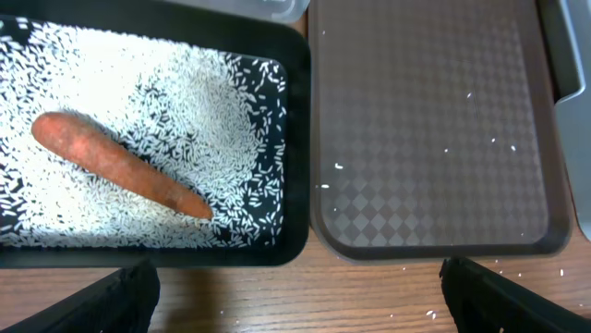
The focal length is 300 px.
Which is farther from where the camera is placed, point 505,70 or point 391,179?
point 505,70

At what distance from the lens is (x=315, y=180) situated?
263 millimetres

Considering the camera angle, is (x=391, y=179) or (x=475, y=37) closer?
(x=391, y=179)

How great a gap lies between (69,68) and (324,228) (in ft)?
0.774

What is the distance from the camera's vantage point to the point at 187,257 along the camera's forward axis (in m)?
0.209

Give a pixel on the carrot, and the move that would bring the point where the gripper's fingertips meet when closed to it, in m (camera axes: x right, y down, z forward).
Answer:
(120,171), offset (-0.119, -0.031, 0.106)

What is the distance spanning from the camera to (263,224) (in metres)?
0.244

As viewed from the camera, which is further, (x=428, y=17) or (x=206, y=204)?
(x=428, y=17)

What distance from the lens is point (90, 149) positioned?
0.196 m

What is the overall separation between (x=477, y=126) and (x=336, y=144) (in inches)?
6.78

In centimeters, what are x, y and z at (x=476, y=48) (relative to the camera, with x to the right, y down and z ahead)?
(21.0, -13.9, 35.0)

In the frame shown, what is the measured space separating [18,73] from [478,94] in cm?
42.5

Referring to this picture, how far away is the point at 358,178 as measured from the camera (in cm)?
27.6

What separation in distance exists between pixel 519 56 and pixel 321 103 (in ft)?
0.914

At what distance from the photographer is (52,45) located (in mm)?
225

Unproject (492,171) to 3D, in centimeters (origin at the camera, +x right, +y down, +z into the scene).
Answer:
(21.0, 0.5, 32.1)

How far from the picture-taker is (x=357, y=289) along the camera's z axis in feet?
0.851

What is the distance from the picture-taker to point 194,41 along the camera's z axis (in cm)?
25.2
